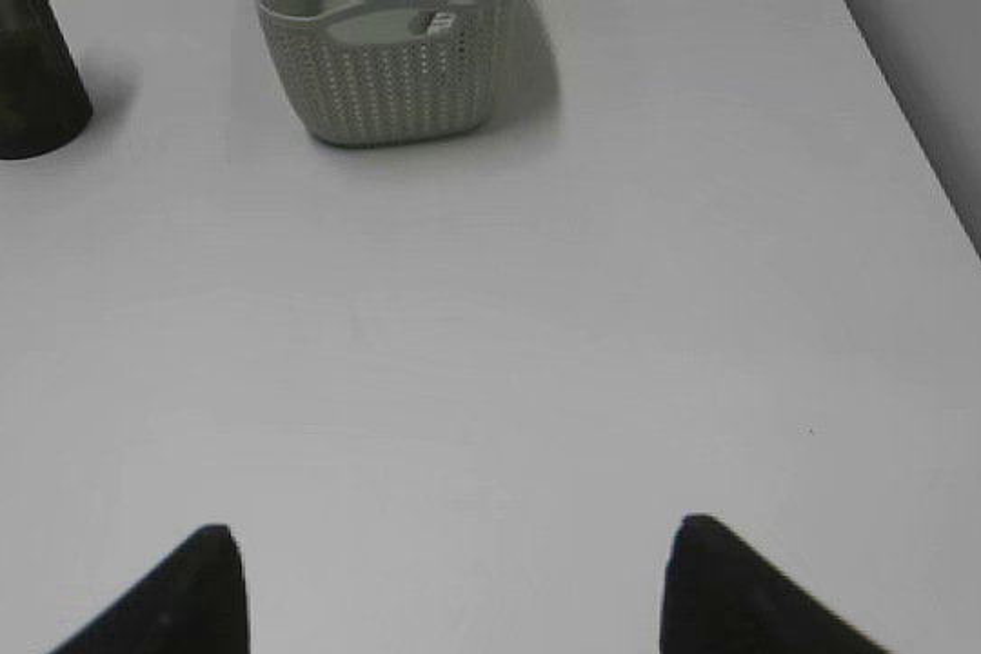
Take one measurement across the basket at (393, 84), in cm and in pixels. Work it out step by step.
Actual size ≈ 12.6 cm
Opposite edges: (277, 74), (498, 74)
Apparent size = 498 − 277 = 221 px
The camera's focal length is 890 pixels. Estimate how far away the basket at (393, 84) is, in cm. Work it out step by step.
Depth = focal length × actual size ÷ apparent size = 890 × 12.6 ÷ 221 = 50.7 cm
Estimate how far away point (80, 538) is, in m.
0.385
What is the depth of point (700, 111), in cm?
54.3
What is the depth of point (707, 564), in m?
0.104
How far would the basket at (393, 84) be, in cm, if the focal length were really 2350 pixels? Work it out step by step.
Depth = focal length × actual size ÷ apparent size = 2350 × 12.6 ÷ 221 = 134.0 cm
